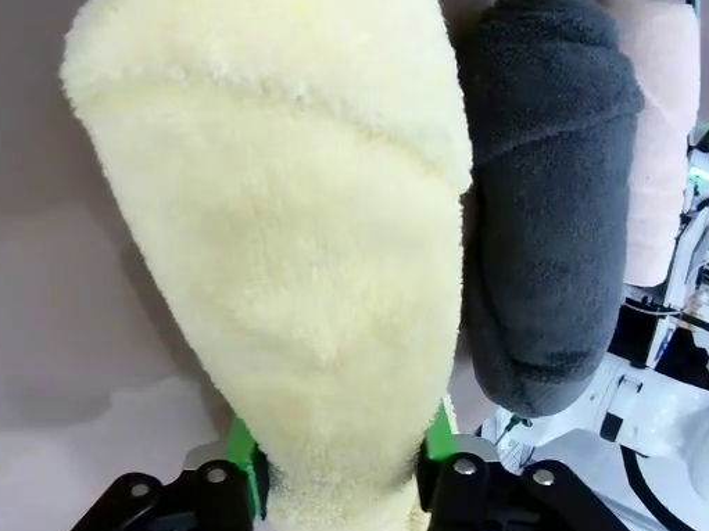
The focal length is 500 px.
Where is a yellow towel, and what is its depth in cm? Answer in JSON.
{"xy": [261, 76], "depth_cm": 6.9}
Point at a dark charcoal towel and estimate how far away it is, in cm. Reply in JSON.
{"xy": [554, 100], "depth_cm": 16.3}
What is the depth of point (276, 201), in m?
0.080
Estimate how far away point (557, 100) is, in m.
0.163
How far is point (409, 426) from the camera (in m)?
0.115
